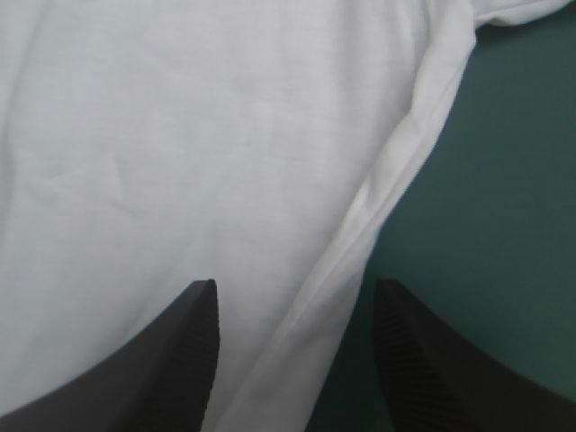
teleop check: sideways distance from claw to the sleeve at (499, 13)? Round it.
Right 3 in

Robot self-check: advance 4 in in gripper direction; still short of the T-shirt at (237, 143)?
No

Are you pointing at the T-shirt at (237, 143) closely enough that the miss is under 0.7 in?
No

